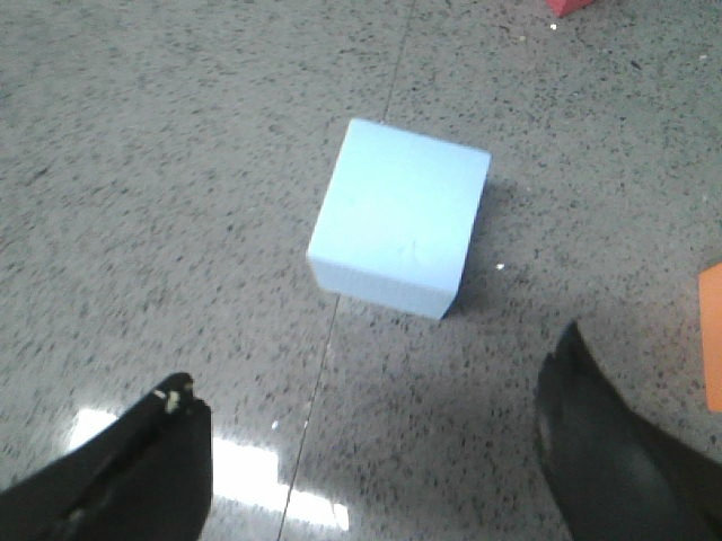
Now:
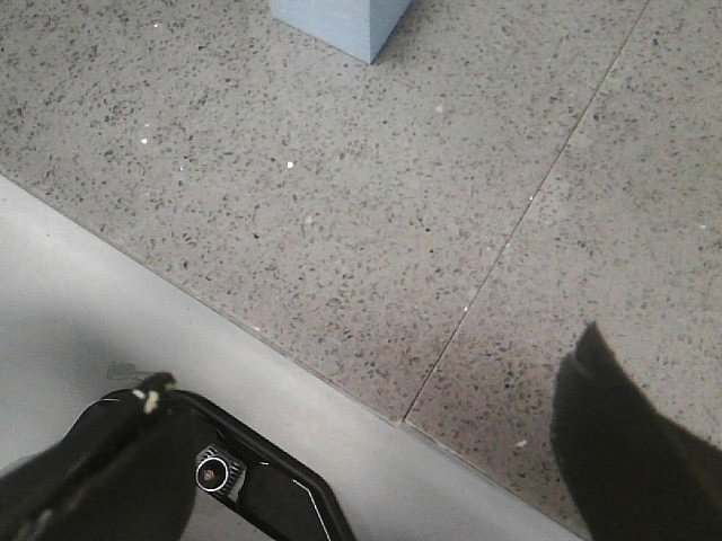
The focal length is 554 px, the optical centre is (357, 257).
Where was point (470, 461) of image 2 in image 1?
out of view
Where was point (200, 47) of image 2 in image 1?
out of view
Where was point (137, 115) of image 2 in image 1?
out of view
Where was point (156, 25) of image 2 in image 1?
out of view
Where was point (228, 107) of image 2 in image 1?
[17, 294]
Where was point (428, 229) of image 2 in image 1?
[249, 354]
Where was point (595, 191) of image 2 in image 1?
hidden
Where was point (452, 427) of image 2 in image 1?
out of view
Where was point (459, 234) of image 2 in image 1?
[280, 350]
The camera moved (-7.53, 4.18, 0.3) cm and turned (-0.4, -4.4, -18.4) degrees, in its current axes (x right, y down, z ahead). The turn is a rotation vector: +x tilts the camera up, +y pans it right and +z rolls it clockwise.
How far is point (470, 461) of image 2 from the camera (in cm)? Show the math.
Same point in image 1: out of view, so can't triangulate
Estimated depth ≈ 23.3 cm
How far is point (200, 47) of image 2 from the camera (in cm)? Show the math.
Same point in image 1: out of view, so can't triangulate
Estimated depth ≈ 29.0 cm
